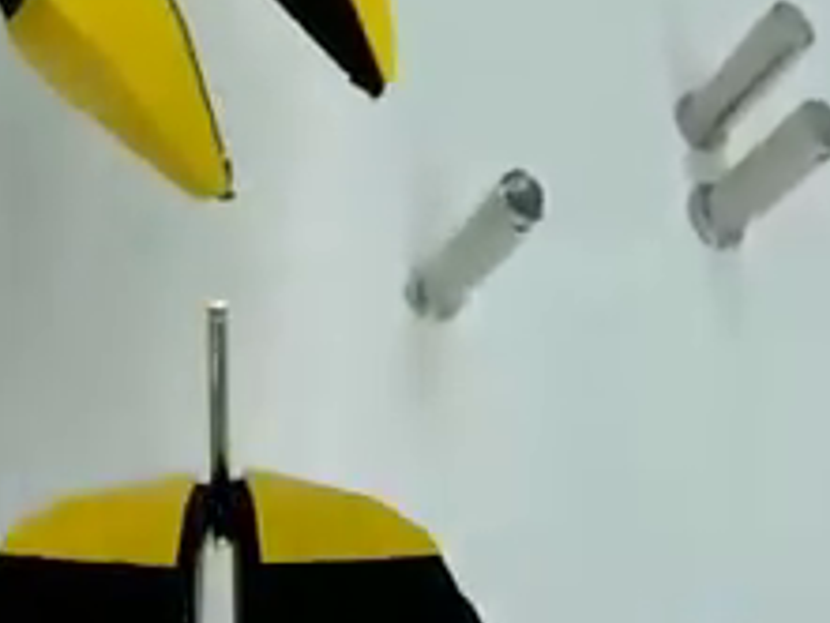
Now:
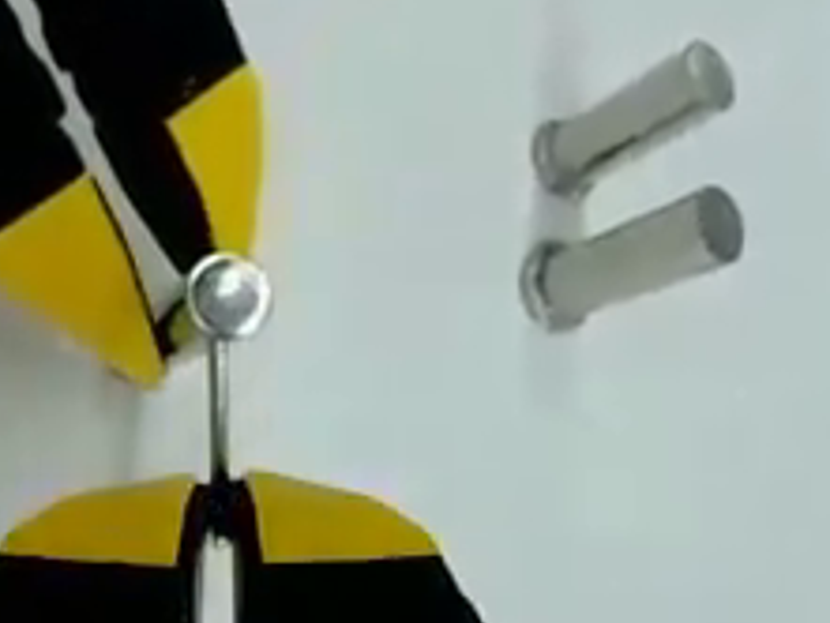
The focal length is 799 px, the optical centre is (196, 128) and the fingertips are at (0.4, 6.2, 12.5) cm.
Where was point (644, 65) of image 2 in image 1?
[743, 32]
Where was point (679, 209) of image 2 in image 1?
[790, 124]
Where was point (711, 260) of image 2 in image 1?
[824, 151]
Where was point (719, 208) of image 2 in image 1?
[820, 114]
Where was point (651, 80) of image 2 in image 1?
[750, 40]
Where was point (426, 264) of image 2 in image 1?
[616, 213]
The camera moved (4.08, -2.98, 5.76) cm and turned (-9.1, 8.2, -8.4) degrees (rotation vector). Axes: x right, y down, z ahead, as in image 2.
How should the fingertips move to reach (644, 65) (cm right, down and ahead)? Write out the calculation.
Match in image 1: (743, 32)
Lens distortion: too large to triangulate
Estimated depth ≈ 25.5 cm
Right of the camera ≈ 16.1 cm
Down from the camera ≈ -2.3 cm
Offset = (right, down, depth) − fingertips = (16.1, -2.3, 25.5) − (0.4, 6.2, 12.5) = (15.7, -8.5, 13.0) cm
Is that point where the fingertips would close? no
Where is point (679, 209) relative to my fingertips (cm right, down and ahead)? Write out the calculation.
Match in image 1: (790, 124)
Lens distortion: significant, but it mostly cancels in the depth
Corrected for the turn = (790, 124) rotated by (9.1, -8.2, 8.4) degrees = (635, 75)
Parallax in y = 75 − 209 = -134 px
Pixels from centre = 75 − 128 = -53 px
Depth = (focal length × move down − pixels from centre × move ahead) / parallax = (799 × (-2.98) − (-53) × 5.76) / (-134) = (-2381.02 − (-305.28)) / (-134) = -2075.74 / (-134) = 15.5 cm
Right of the camera ≈ 10.8 cm
Down from the camera ≈ 1.8 cm
Offset = (right, down, depth) − fingertips = (10.8, 1.8, 15.5) − (0.4, 6.2, 12.5) = (10.4, -4.4, 3.0) cm
Is that point where the fingertips would close? no
